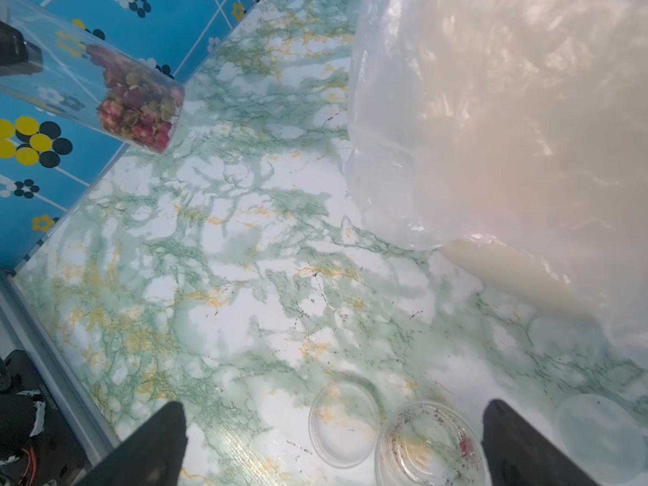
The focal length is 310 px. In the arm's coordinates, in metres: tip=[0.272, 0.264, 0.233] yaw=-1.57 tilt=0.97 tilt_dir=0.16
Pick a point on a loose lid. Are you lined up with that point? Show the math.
Loose lid: pixel (343, 423)
Spot straight below the gripper: (380, 418)
Gap right in the picture: about -0.035 m
Gap up in the picture: about -0.005 m
Picture right, in the arm's axes = (cos(yaw), sin(yaw)) = (cos(-1.57), sin(-1.57)) = (0.001, -1.000)
Picture up, in the arm's axes = (-sin(yaw), cos(yaw)) = (1.000, 0.001)
Move = gap right * picture right + gap up * picture up = -0.035 * (0.001, -1.000) + (-0.005) * (1.000, 0.001) = (-0.005, 0.035) m
Target = tip + move = (0.272, 0.264) + (-0.005, 0.035) = (0.267, 0.299) m
Length of the move = sqrt((-0.005)^2 + 0.035^2) = 0.035 m
Lined up (within 0.02 m)? 0.035 >= 0.02, so no
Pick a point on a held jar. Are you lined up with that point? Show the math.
Held jar: pixel (89, 85)
Spot straight below the gripper: (380, 418)
Gap right in the picture: about -0.170 m
Gap up in the picture: about 0.189 m
Picture right, in the arm's axes = (cos(yaw), sin(yaw)) = (cos(-1.57), sin(-1.57)) = (0.001, -1.000)
Picture up, in the arm's axes = (-sin(yaw), cos(yaw)) = (1.000, 0.001)
Move = gap right * picture right + gap up * picture up = -0.170 * (0.001, -1.000) + 0.189 * (1.000, 0.001) = (0.189, 0.170) m
Target = tip + move = (0.272, 0.264) + (0.189, 0.170) = (0.461, 0.434) m
Length of the move = sqrt(0.189^2 + 0.170^2) = 0.254 m
Lined up (within 0.02 m)? 0.254 >= 0.02, so no
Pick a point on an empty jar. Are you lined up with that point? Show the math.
Empty jar: pixel (431, 450)
Spot straight below the gripper: (380, 418)
Gap right in the picture: about 0.041 m
Gap up in the picture: about -0.023 m
Picture right, in the arm's axes = (cos(yaw), sin(yaw)) = (cos(-1.57), sin(-1.57)) = (0.001, -1.000)
Picture up, in the arm's axes = (-sin(yaw), cos(yaw)) = (1.000, 0.001)
Move = gap right * picture right + gap up * picture up = 0.041 * (0.001, -1.000) + (-0.023) * (1.000, 0.001) = (-0.023, -0.041) m
Target = tip + move = (0.272, 0.264) + (-0.023, -0.041) = (0.249, 0.223) m
Length of the move = sqrt((-0.023)^2 + (-0.041)^2) = 0.047 m
Lined up (within 0.02 m)? 0.047 >= 0.02, so no
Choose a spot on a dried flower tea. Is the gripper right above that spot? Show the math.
Dried flower tea: pixel (141, 109)
Spot straight below the gripper: (380, 418)
Gap right in the picture: about -0.152 m
Gap up in the picture: about 0.192 m
Picture right, in the arm's axes = (cos(yaw), sin(yaw)) = (cos(-1.57), sin(-1.57)) = (0.001, -1.000)
Picture up, in the arm's axes = (-sin(yaw), cos(yaw)) = (1.000, 0.001)
Move = gap right * picture right + gap up * picture up = -0.152 * (0.001, -1.000) + 0.192 * (1.000, 0.001) = (0.192, 0.152) m
Target = tip + move = (0.272, 0.264) + (0.192, 0.152) = (0.464, 0.416) m
Length of the move = sqrt(0.192^2 + 0.152^2) = 0.245 m
Lined up (within 0.02 m)? 0.245 >= 0.02, so no
